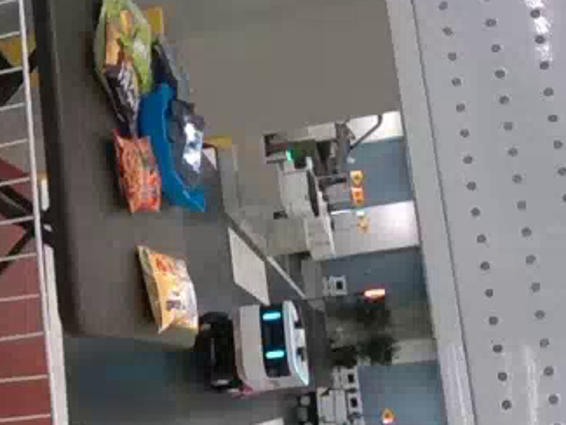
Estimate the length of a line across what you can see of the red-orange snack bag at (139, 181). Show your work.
Actual size ≈ 15.4 cm
Endpoints: (134, 139), (144, 212)
Apparent size = sqrt((144 - 134)^2 + (212 - 139)^2) = 74 px
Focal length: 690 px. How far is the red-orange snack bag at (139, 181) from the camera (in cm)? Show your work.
Distance from the camera = focal length * actual size / apparent size = 690 * 15.4 / 74 = 143.6 cm
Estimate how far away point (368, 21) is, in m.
1.776
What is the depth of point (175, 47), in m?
1.785
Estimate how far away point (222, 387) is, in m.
4.939
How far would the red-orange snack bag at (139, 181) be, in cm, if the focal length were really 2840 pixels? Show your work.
Distance from the camera = focal length * actual size / apparent size = 2840 * 15.4 / 74 = 591.0 cm
